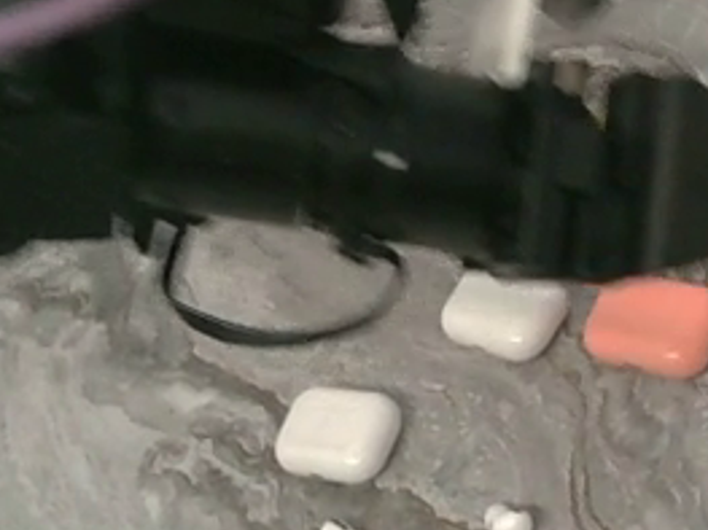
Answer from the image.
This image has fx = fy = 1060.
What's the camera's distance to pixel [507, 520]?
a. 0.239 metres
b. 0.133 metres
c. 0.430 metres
c
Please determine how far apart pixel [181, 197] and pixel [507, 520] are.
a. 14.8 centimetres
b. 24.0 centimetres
b
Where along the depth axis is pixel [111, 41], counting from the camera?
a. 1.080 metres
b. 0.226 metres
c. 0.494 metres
b
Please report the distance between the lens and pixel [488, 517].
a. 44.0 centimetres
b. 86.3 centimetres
a
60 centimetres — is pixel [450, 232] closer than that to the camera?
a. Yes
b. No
a
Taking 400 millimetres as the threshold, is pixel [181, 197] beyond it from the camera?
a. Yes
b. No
b
